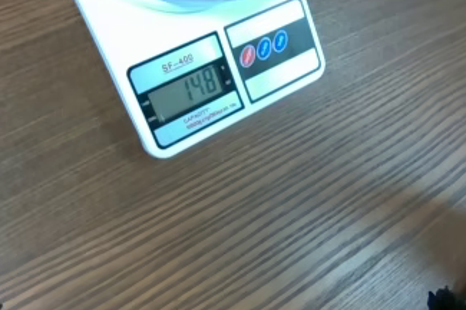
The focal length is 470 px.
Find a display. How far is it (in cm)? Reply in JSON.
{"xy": [197, 88], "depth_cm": 30.2}
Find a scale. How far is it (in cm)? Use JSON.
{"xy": [205, 60], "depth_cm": 30.3}
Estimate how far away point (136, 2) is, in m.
0.275
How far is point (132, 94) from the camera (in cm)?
28.3
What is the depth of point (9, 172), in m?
0.272
